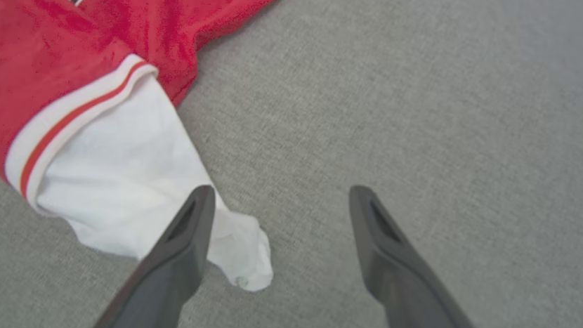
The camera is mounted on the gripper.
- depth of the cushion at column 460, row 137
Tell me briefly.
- Depth: 0.205 meters.
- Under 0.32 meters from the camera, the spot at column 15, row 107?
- Yes
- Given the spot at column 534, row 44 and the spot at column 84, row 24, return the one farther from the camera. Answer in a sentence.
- The spot at column 534, row 44 is farther.
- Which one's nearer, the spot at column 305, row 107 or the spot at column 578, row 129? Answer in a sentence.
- The spot at column 305, row 107 is nearer.
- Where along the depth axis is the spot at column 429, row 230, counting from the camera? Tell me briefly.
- Roughly 0.182 meters.
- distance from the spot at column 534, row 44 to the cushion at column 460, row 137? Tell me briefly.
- Straight line: 0.110 meters.
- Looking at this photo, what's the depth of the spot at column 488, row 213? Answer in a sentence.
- It's 0.192 meters away.
